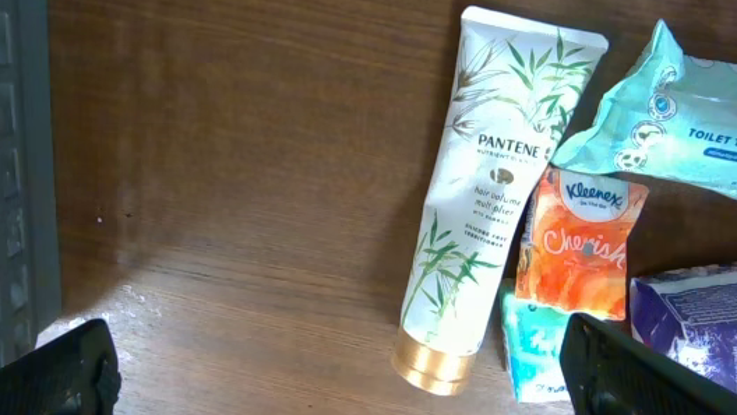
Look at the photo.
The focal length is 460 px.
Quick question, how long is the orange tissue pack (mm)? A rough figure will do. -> 72 mm
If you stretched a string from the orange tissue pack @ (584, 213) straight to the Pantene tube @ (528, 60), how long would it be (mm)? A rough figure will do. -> 86 mm
